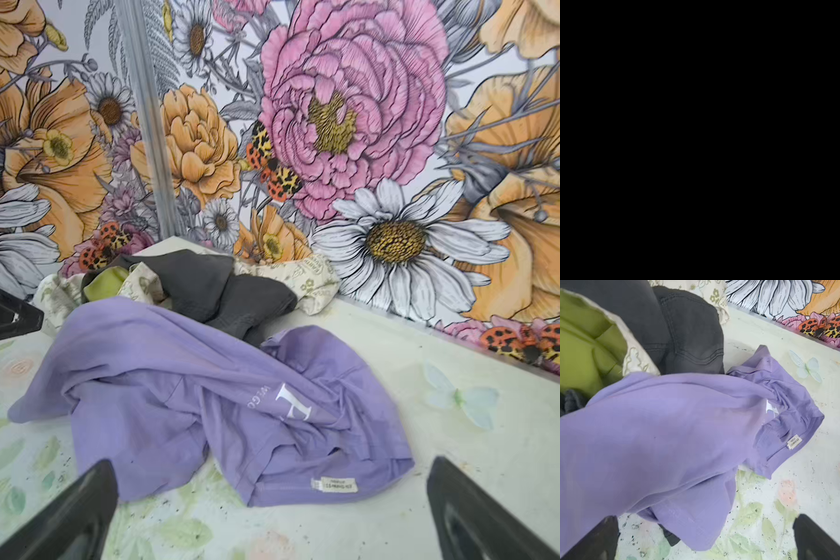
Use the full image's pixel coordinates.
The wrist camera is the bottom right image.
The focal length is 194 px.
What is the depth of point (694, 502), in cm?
20.1
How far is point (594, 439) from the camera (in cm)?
15.5
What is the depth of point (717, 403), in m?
0.216
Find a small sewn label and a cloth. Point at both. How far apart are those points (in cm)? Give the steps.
Small sewn label: at (793, 442), depth: about 40.1 cm
Cloth: at (632, 445), depth: about 15.9 cm
Offset in the image plane: about 24.2 cm
Depth offset = 40.1 - 15.9 = 24.2 cm
Distance = sqrt(offset in the image plane^2 + depth offset^2) = sqrt(24.2^2 + 24.2^2) = 34.2 cm
